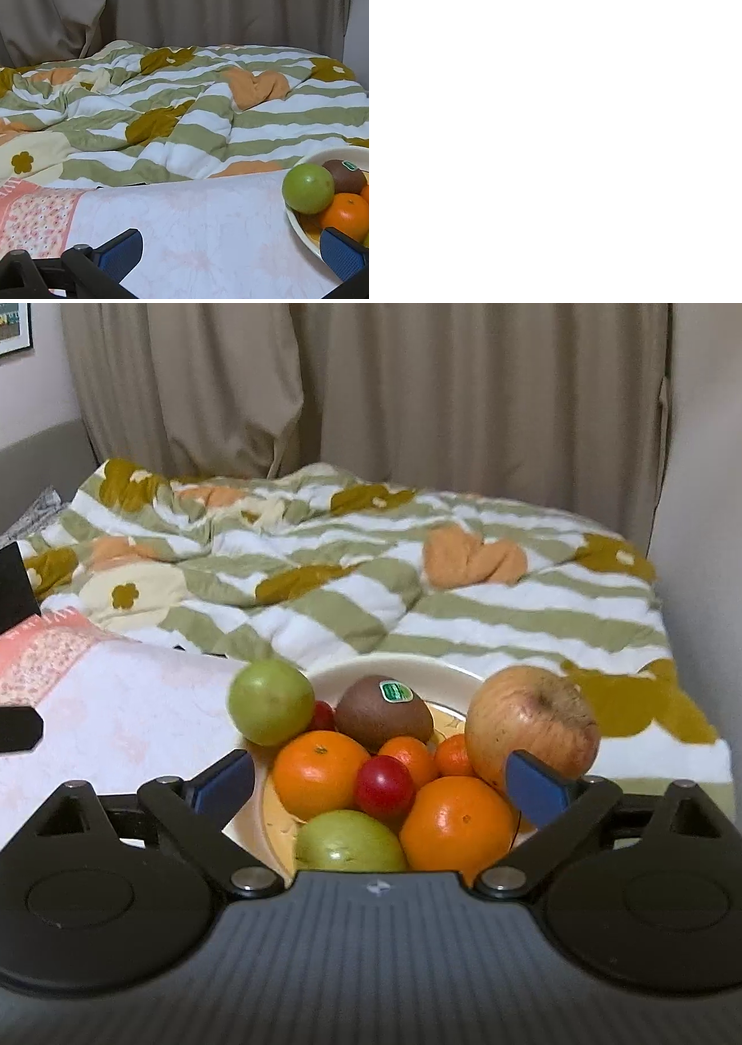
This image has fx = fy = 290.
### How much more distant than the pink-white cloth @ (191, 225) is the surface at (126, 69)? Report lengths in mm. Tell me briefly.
The gap is 753 millimetres.

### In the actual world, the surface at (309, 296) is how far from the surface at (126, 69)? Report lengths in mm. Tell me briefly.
Close to 1006 millimetres.

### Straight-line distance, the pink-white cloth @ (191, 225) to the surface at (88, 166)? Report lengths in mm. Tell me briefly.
About 441 millimetres apart.

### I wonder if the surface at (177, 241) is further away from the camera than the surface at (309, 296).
yes

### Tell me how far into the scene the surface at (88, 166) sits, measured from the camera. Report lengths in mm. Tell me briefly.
Looks like 689 millimetres.

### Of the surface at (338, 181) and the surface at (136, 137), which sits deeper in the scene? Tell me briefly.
The surface at (136, 137), by depth.

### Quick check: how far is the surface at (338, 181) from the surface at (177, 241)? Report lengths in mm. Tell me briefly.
approx 191 millimetres

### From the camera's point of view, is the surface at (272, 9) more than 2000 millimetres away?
no

